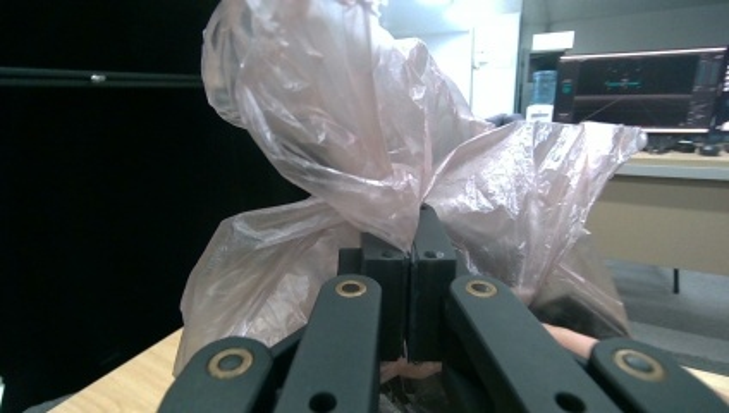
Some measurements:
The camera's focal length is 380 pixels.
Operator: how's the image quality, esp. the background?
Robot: a bit soft, background blurry, bright at the top
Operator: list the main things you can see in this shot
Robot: gripper, plastic bag, desks, screen, water cooler bottle
Operator: the depth at pixel x=188, y=147?
Robot: 47.5 inches
Operator: At what distance from the camera does the point located at x=642, y=85 appear?
Robot: 62.0 inches
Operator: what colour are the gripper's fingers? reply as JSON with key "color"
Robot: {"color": "dark grey"}
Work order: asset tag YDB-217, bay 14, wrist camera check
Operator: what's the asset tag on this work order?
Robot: YDB-217
